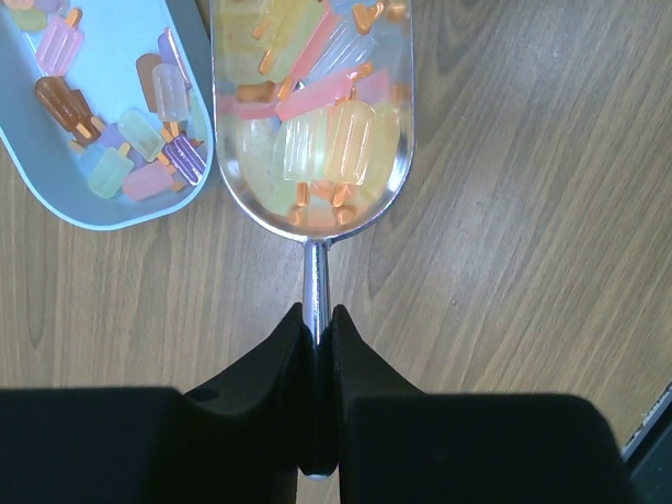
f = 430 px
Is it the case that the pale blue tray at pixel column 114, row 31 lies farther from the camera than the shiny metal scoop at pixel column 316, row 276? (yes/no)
Yes
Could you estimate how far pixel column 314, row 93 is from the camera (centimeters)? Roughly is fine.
12 centimeters
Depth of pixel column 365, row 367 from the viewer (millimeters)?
89 millimeters
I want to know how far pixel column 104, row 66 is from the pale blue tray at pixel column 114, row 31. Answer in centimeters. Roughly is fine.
2 centimeters
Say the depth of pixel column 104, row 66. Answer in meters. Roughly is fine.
0.22 meters
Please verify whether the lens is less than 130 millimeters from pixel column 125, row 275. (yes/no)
No
